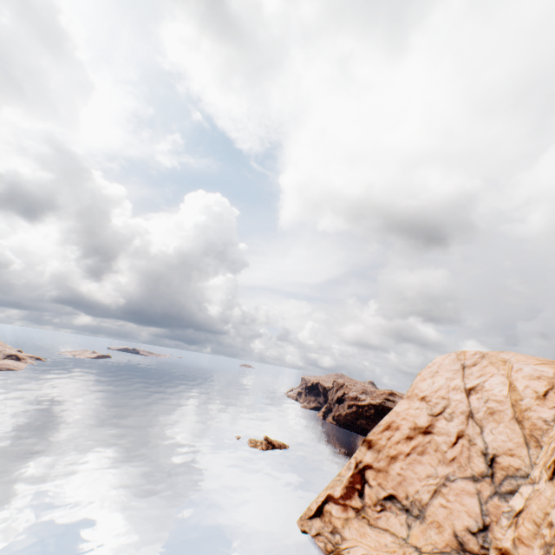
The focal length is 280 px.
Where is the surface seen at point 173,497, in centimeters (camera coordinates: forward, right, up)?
(4047, -1524, -3206)

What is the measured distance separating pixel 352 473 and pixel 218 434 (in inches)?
1553

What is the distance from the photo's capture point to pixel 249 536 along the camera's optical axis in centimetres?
3472

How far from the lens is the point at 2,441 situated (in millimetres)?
48719

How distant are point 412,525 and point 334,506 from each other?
9710 mm

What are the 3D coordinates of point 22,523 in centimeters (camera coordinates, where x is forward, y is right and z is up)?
(3089, -2833, -2737)

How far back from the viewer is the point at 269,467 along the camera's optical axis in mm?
55906

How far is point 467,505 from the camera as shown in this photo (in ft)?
101

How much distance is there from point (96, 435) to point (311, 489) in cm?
4487

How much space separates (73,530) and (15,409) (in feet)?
169

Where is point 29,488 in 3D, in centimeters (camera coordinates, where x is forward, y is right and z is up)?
(3703, -3315, -2818)

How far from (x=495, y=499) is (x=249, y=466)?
40.8 metres

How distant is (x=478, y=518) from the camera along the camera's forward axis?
29297 millimetres

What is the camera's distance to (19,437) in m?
51.3

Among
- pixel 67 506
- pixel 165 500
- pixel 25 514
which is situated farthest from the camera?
pixel 165 500

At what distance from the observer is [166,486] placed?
42.9 metres

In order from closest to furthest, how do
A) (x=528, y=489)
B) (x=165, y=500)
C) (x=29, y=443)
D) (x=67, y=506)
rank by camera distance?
(x=528, y=489) → (x=67, y=506) → (x=165, y=500) → (x=29, y=443)

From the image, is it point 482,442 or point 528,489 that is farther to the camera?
point 482,442

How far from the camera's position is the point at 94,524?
32531mm

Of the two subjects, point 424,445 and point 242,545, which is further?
point 424,445

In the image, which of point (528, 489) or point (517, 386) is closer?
point (528, 489)

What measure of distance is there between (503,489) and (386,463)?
16033 mm

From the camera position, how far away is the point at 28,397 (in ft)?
249
